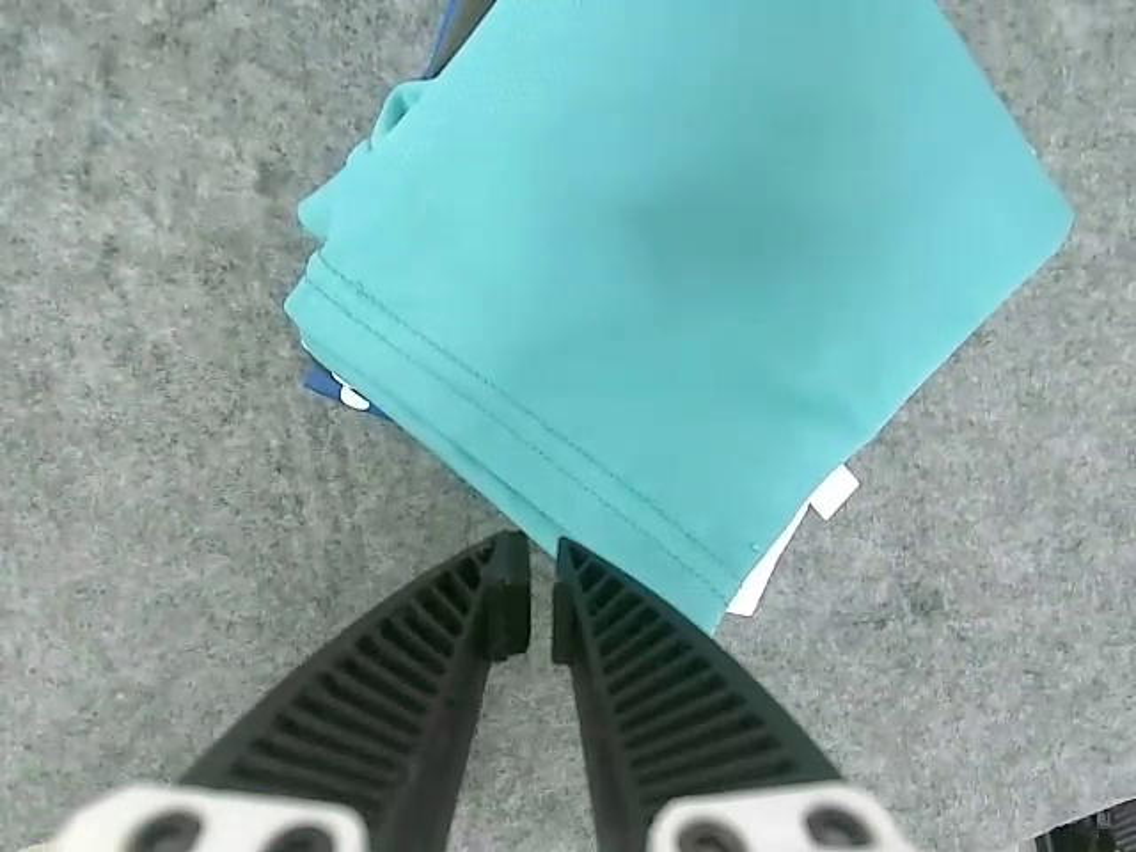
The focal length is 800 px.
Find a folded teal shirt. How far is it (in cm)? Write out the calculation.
Pixel: (710, 251)
Endpoints: (463, 44), (896, 412)
Span in pixels = sqrt((896 - 463)^2 + (412 - 44)^2) = 568 px
Actual span ≈ 14.1 cm
Distance = focal length * actual span / span in pixels = 800 * 14.1 / 568 = 19.9 cm
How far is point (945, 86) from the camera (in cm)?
19.9
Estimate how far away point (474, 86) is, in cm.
19.3
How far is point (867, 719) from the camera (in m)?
0.304
